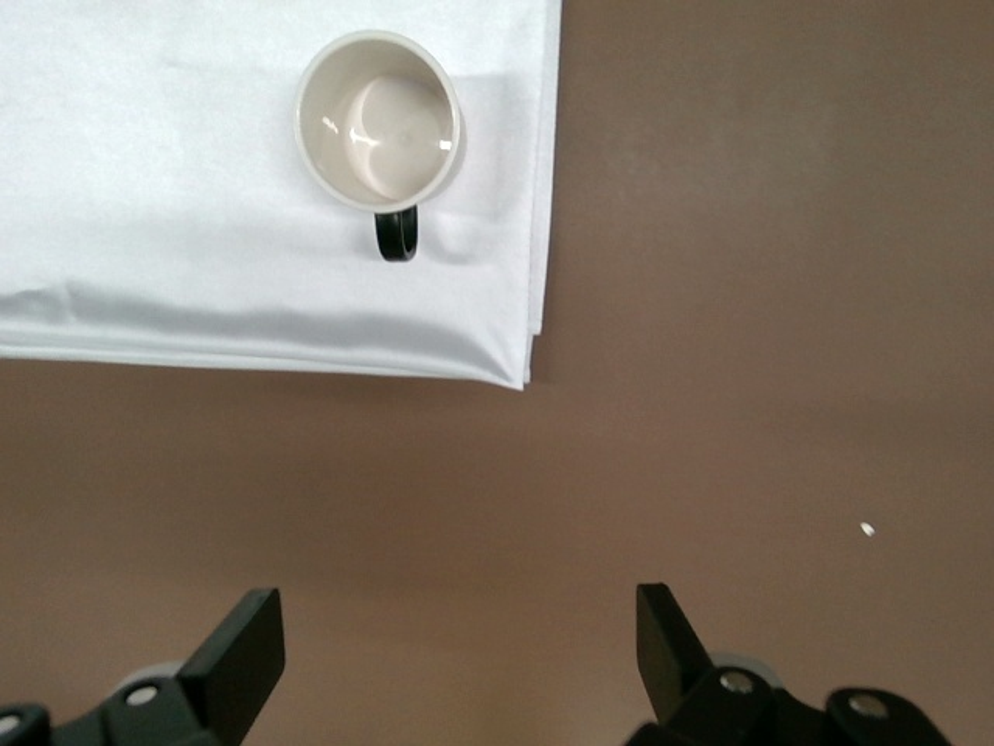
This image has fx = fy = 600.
Stitching this image onto the right end of a panorama, would the shiny white cloth at <171, 237> sit nearer the stitch line than the far edge? Format: JSON
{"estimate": "yes"}
If the gripper slid straight sideways into the cup, which side of the cup, as the camera sees it, would take the hit, left or right? Format: JSON
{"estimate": "right"}
